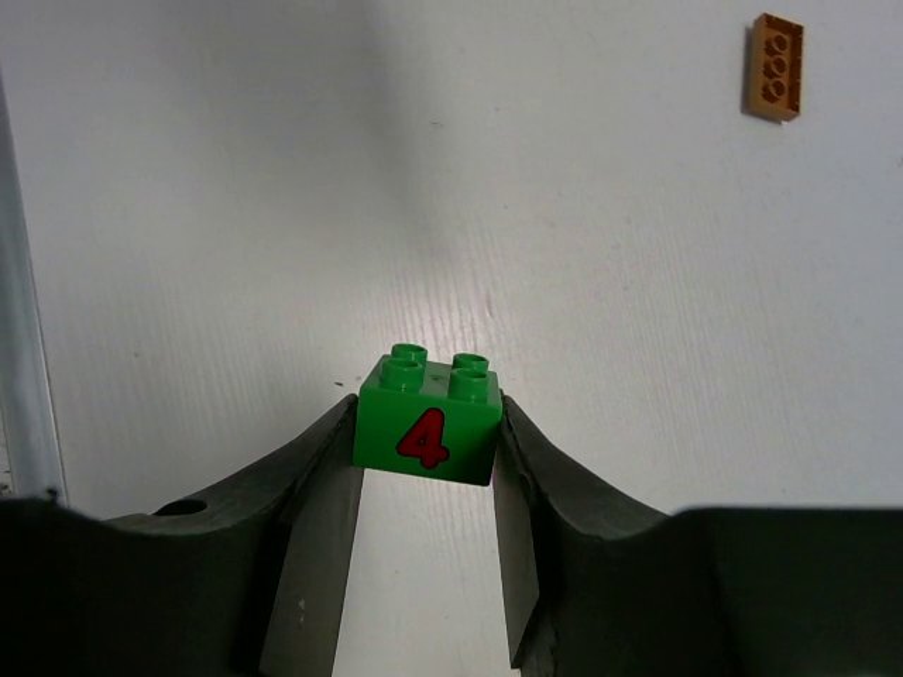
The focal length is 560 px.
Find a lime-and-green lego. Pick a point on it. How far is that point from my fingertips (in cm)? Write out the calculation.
Where the fingertips would meet: pixel (428, 408), depth: about 14.9 cm
Lime-and-green lego: pixel (428, 415), depth: about 12.2 cm
Forward = object depth - fingertip depth = 12.2 - 14.9 = -2.7 cm
Right of the fingertips: about 0.1 cm
Down from the fingertips: about -0.1 cm
Distance = sqrt(forward^2 + right^2 + down^2) = sqrt((-2.7)^2 + 0.1^2 + (-0.1)^2) = 2.7 cm
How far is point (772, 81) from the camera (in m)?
0.348
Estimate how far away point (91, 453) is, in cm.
24.6
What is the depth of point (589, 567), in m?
0.046
